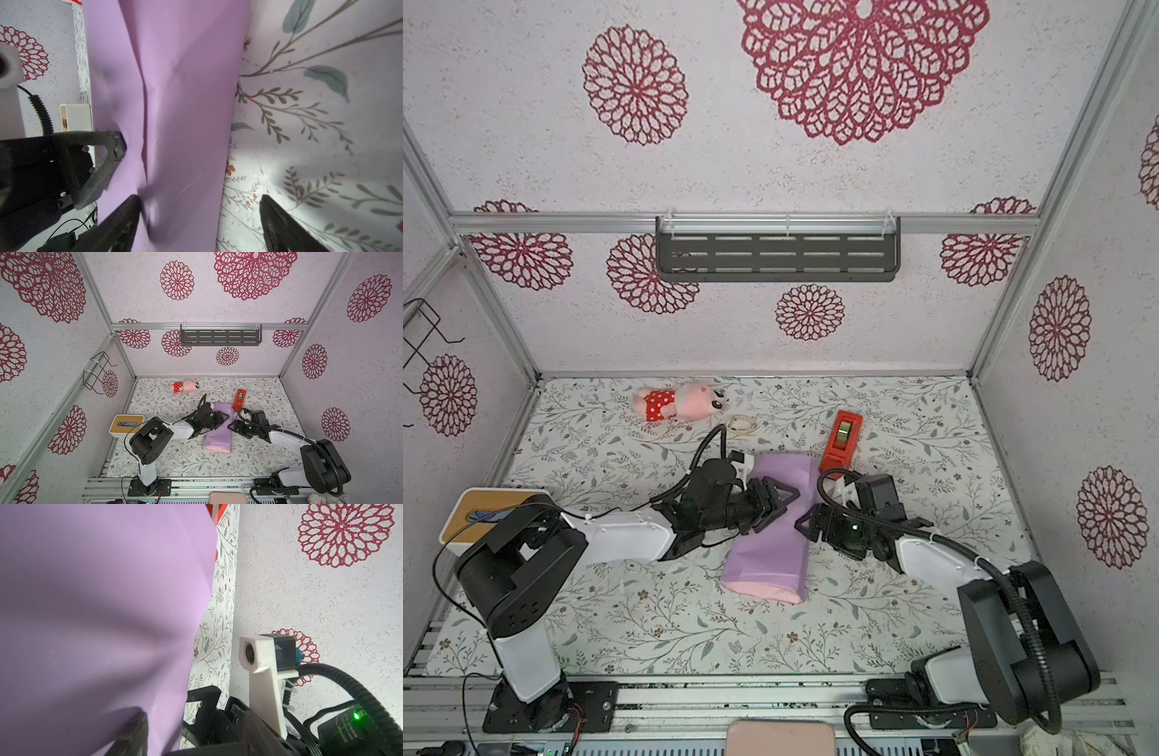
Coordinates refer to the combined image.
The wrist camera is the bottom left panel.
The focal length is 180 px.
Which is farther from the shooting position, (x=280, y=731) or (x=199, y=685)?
(x=199, y=685)

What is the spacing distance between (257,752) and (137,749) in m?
0.05

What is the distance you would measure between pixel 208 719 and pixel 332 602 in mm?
508

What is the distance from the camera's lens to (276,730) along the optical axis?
0.490ft

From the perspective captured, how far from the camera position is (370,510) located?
1.535 ft

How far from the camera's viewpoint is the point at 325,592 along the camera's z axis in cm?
52.5

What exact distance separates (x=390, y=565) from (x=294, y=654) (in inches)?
21.01

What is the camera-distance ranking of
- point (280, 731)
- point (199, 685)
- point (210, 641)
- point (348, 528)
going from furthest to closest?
point (348, 528), point (210, 641), point (199, 685), point (280, 731)

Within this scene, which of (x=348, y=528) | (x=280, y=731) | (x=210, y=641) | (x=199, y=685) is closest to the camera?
(x=280, y=731)

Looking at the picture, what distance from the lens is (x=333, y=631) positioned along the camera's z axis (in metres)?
0.53

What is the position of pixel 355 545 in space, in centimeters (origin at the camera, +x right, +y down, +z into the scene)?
(42.2, -21.7, 48.8)

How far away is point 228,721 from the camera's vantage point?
201 millimetres

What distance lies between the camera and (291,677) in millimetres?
167

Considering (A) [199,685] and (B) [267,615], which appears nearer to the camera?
(A) [199,685]

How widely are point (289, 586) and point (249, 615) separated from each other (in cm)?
14.8

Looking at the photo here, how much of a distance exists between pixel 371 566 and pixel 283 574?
0.695 ft

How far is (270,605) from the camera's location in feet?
1.91

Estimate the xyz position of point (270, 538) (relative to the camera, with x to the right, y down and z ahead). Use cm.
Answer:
(22.0, -27.6, 56.7)

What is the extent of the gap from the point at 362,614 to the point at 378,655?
110mm

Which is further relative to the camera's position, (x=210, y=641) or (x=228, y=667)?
(x=228, y=667)

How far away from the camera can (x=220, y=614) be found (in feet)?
1.46

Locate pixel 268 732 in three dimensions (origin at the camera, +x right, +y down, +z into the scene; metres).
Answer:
(0.027, 0.039, 0.077)

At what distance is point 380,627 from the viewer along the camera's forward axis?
0.49m
